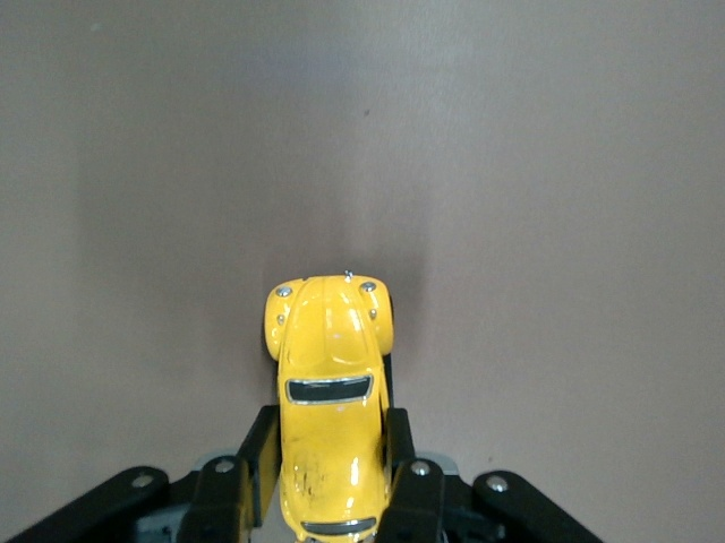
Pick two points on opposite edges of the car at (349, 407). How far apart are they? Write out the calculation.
True size ~ 3.6 cm
Endpoints: (280, 412), (388, 405)
Size in pixels = sqrt((388 - 280)**2 + (412 - 405)**2) = 108 px
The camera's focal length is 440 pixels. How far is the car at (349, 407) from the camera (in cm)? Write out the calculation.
Distance from the camera = focal length * true size / size in pixels = 440 * 3.6 / 108 = 14.7 cm
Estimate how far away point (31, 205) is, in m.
0.170
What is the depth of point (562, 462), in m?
0.188
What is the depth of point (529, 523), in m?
0.095
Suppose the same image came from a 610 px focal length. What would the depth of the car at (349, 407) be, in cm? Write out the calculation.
Distance from the camera = focal length * true size / size in pixels = 610 * 3.6 / 108 = 20.3 cm
